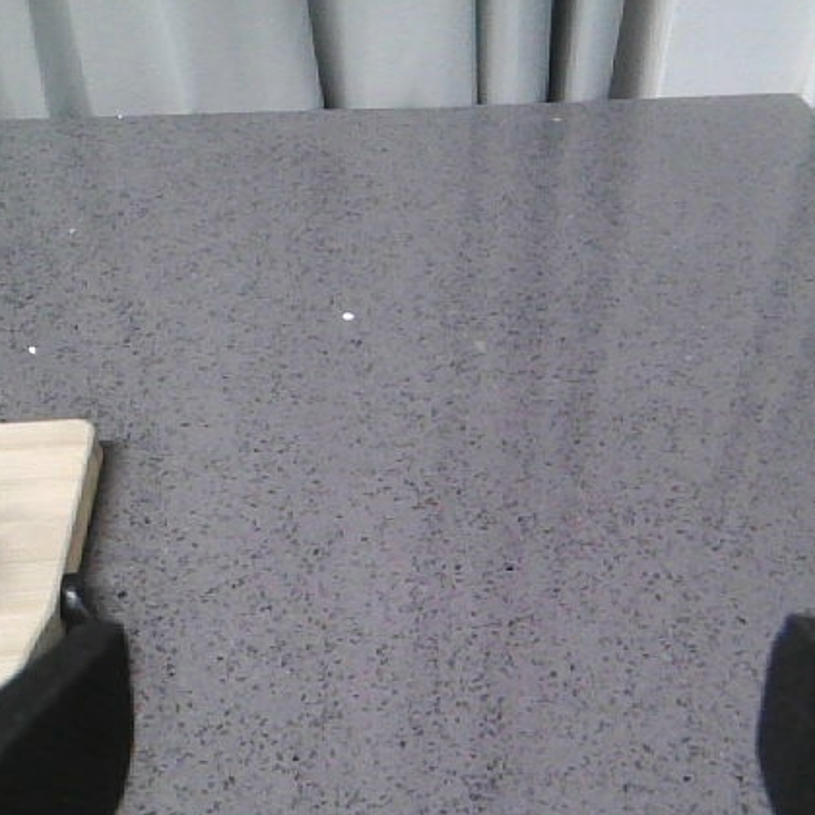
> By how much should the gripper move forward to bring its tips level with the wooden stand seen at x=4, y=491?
24.1 centimetres forward.
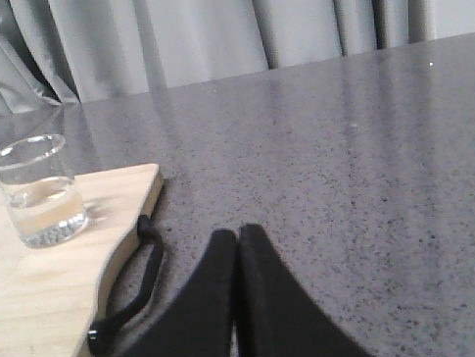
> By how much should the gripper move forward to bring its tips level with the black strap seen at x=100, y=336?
8.1 centimetres forward.
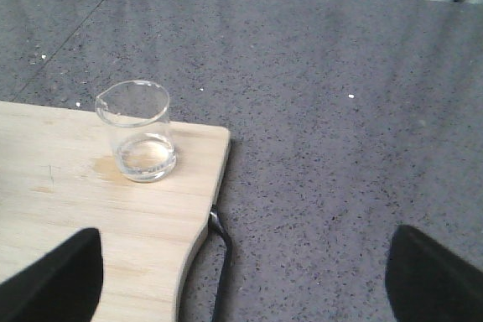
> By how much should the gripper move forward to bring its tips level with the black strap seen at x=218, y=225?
15.0 centimetres forward.
